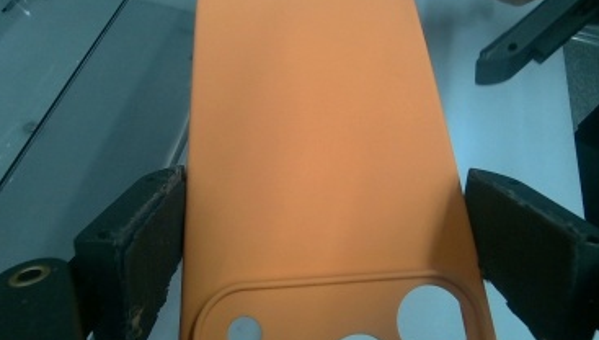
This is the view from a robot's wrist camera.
### Does the camera see pixel (462, 136) from a shorter distance than pixel (278, 244)? Answer yes or no.
no

### Work out how much farther pixel (461, 44) lies from the camera than pixel (510, 211) does. [mm]
174 mm

### Please tell me the depth of pixel (545, 7) as seen from the camera. [mm]
127 mm

